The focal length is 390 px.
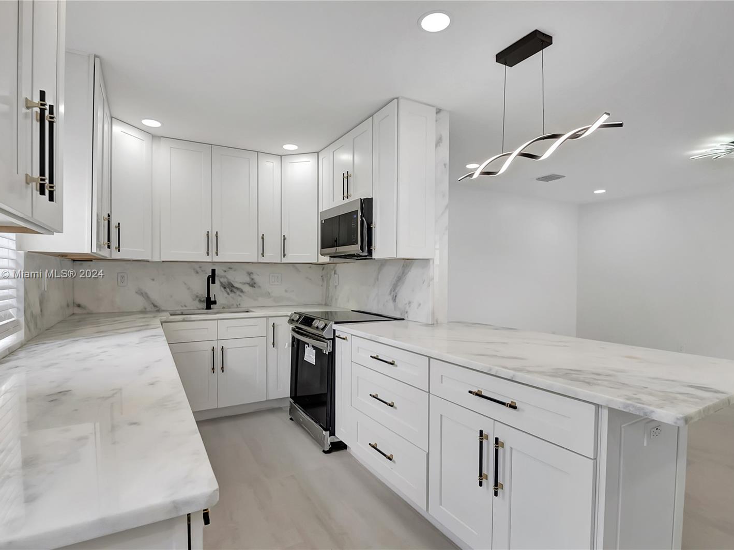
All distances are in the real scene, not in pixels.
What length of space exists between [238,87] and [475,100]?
1.51 metres

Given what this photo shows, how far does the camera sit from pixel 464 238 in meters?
5.22

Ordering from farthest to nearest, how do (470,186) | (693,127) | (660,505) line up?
(470,186) > (693,127) > (660,505)

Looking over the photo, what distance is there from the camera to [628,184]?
494 cm

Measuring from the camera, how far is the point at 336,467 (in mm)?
2530

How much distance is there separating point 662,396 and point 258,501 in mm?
1970

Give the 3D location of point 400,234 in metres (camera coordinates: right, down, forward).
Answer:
(0.22, -0.27, 2.56)

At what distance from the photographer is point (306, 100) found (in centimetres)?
251

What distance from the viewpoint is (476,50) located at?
1.97 meters

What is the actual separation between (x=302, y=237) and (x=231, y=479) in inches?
83.9

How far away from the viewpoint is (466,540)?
65.6 inches

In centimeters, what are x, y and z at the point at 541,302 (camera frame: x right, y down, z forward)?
(267, 42, 602)

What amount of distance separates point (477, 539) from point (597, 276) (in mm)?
5646

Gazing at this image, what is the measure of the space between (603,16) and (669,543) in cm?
212

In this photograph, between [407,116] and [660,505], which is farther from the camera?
[407,116]

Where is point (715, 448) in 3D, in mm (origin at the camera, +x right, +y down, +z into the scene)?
(2601, 1296, 2999)

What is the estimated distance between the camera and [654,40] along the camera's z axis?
1.91 meters

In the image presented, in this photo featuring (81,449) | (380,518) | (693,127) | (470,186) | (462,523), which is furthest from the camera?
(470,186)

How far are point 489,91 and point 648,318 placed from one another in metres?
4.75

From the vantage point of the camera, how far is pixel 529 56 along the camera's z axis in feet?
6.49

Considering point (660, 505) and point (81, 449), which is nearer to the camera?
point (81, 449)

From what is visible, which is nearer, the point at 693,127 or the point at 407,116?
the point at 407,116

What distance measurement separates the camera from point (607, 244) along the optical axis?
238 inches
